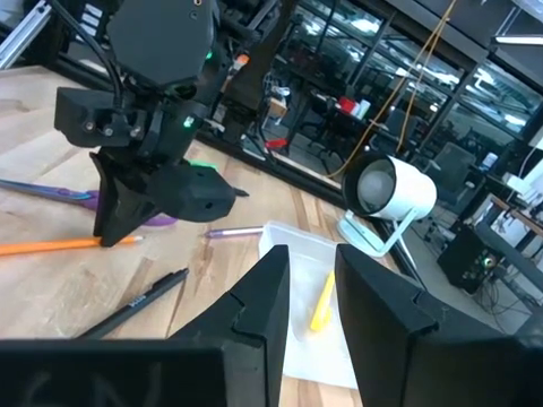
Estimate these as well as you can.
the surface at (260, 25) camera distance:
0.30 meters
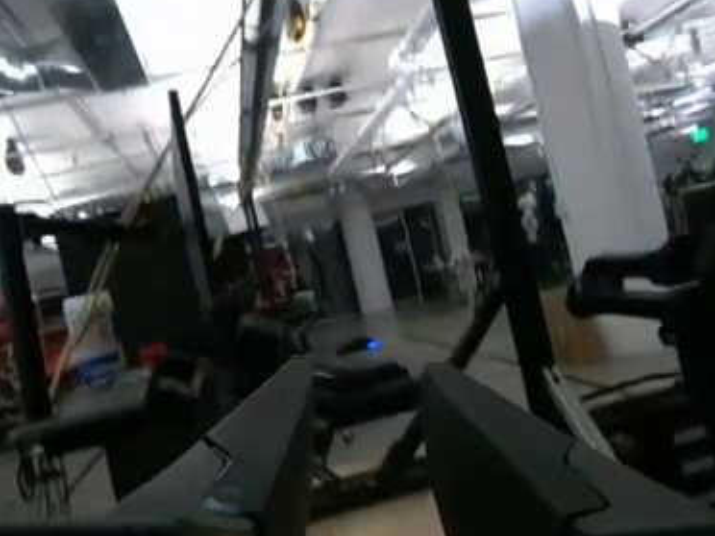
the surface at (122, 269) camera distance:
1.45 meters
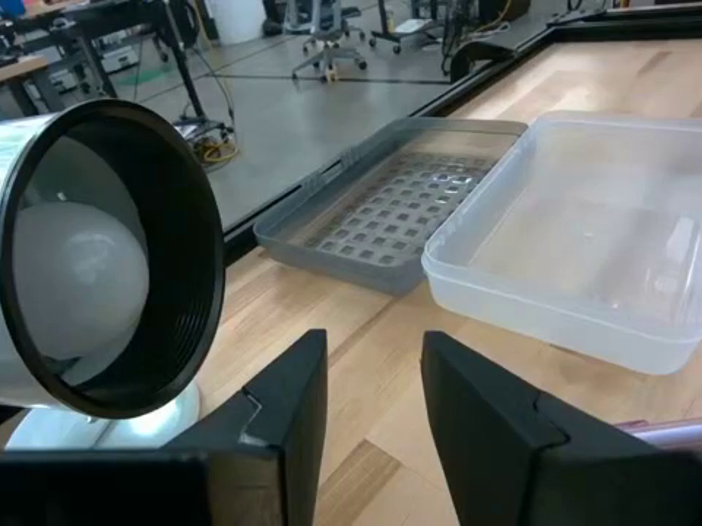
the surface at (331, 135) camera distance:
2.33 meters
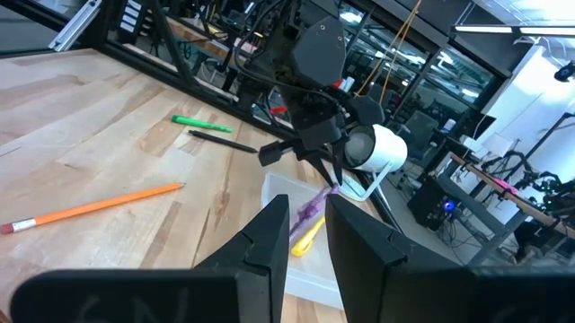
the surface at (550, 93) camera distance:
3.44 meters
